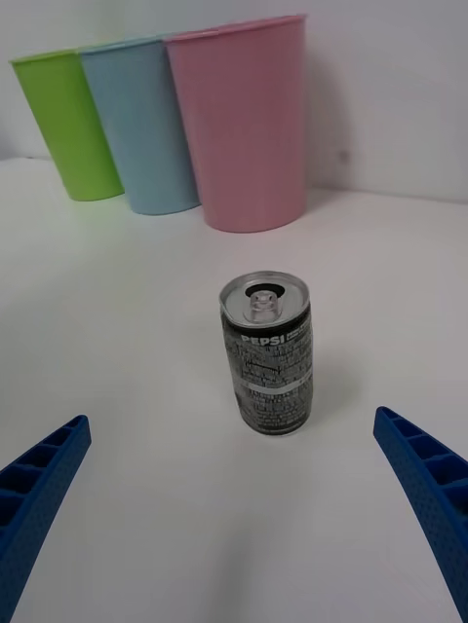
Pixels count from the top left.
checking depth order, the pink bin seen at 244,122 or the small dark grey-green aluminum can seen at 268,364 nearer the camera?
the small dark grey-green aluminum can
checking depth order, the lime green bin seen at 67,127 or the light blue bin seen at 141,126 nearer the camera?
the light blue bin
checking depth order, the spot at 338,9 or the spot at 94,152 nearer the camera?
the spot at 338,9
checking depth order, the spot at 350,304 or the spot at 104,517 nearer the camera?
the spot at 104,517
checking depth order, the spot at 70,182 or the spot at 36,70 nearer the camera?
the spot at 36,70
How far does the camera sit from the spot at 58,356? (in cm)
about 36.0 cm
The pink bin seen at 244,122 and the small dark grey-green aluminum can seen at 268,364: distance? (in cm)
about 31.3 cm
